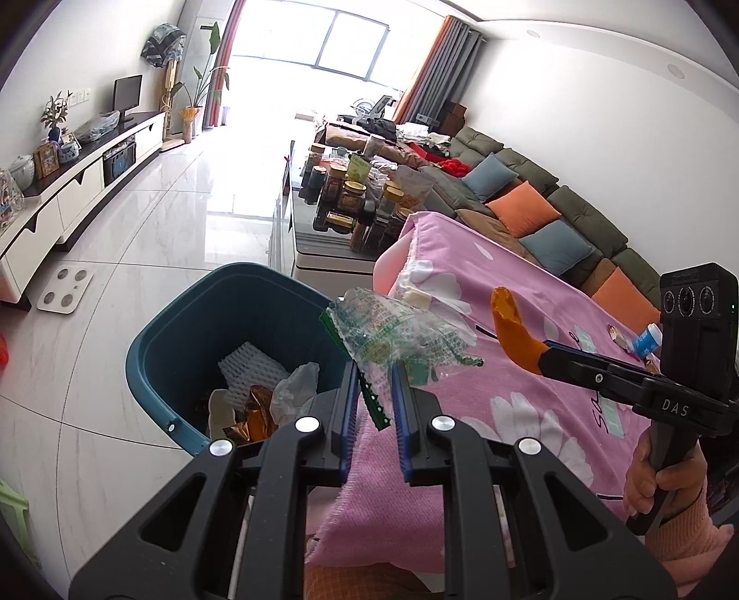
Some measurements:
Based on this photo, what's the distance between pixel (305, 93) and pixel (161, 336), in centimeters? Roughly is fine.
460 cm.
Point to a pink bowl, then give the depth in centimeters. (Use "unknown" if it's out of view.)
unknown
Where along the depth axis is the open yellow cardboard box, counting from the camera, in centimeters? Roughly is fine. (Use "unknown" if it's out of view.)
unknown
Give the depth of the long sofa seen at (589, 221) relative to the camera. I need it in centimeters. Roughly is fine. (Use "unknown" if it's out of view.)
138 cm.
